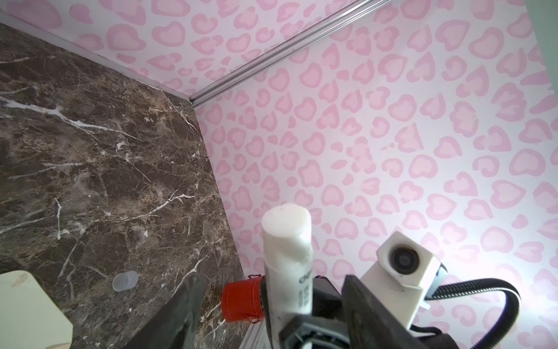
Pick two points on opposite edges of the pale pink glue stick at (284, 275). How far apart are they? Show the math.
True size ≈ 2.4 cm
Opposite edges: (265, 277), (312, 274)
Size in pixels = √((312 - 265)² + (277 - 274)²) = 47 px
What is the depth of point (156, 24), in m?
0.410
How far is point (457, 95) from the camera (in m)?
0.529
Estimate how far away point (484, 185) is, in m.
0.530
